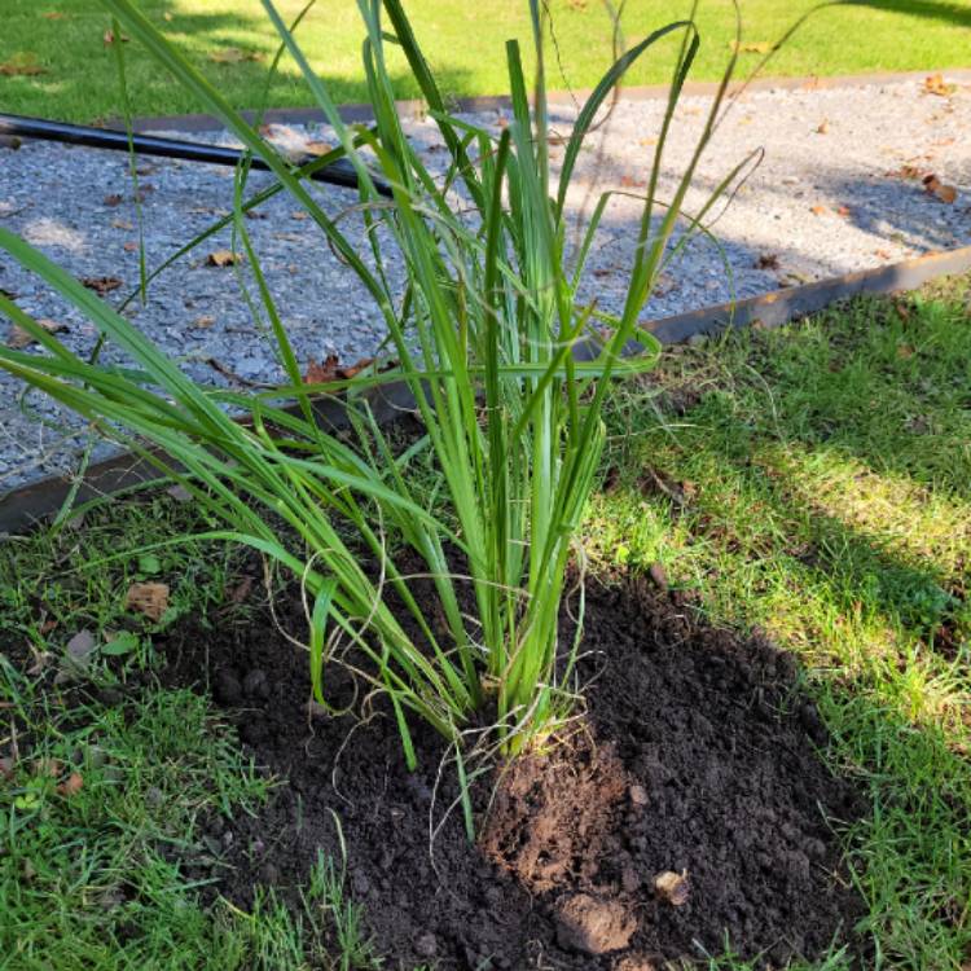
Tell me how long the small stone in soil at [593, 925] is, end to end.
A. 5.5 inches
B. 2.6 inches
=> B. 2.6 inches
